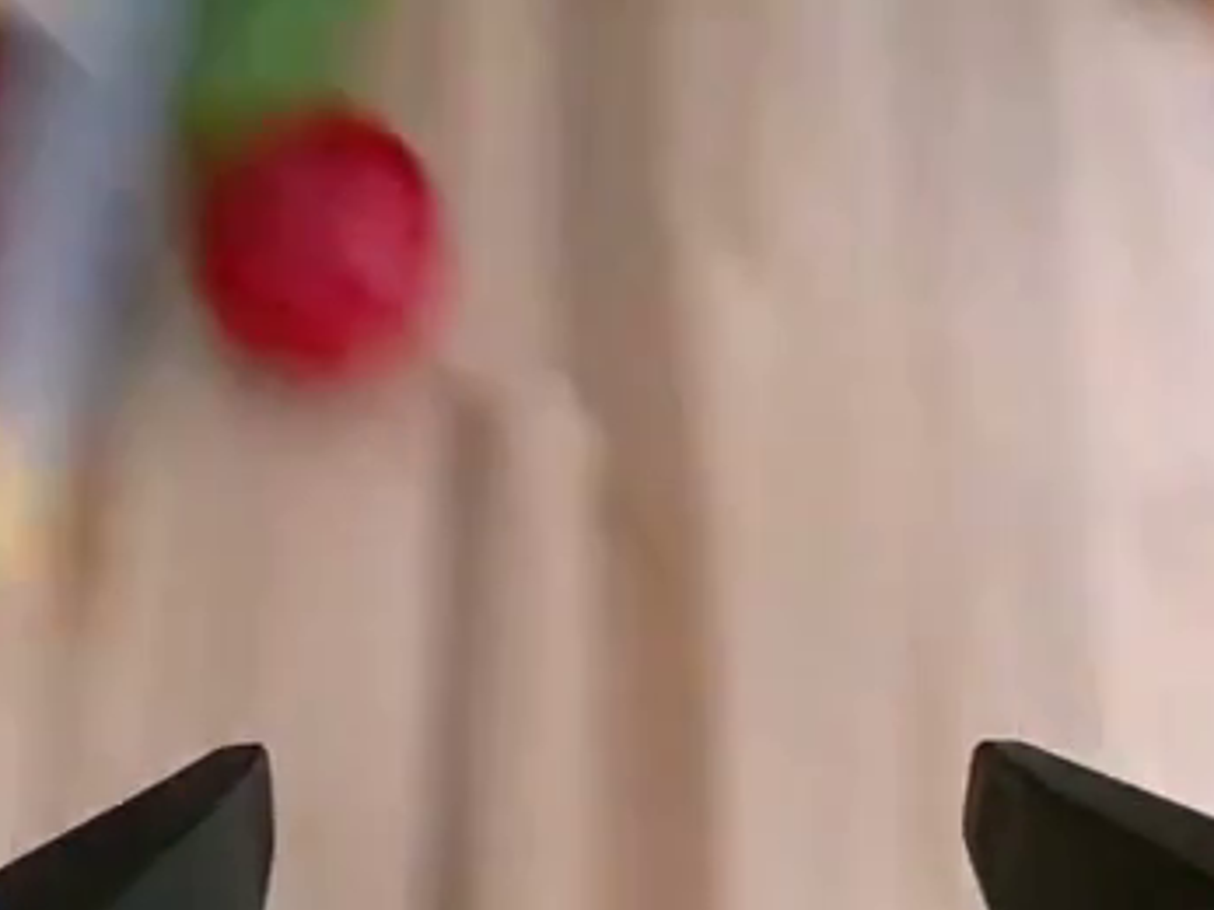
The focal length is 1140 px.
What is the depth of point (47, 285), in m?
0.297
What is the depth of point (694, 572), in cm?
34.1
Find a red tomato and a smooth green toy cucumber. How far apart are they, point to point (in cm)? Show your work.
Red tomato: pixel (323, 250), depth ≈ 27.8 cm
Smooth green toy cucumber: pixel (299, 82), depth ≈ 30.6 cm
Difference in the image plane ≈ 5.6 cm
Depth difference = 30.6 - 27.8 = 2.8 cm
Straight-line distance = √(difference in the image plane² + depth difference²) = √(5.6² + 2.8²) = 6.3 cm
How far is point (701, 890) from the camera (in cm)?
32.2
